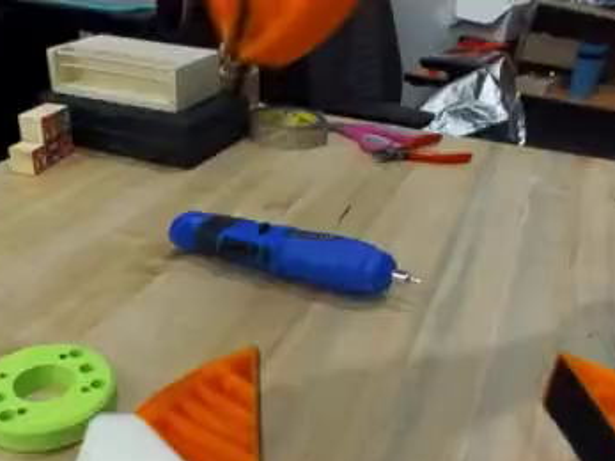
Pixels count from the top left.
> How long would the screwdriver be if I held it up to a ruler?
roughly 22.9 centimetres
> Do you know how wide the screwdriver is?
roughly 4.2 centimetres
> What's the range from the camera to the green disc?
roughly 42.9 centimetres
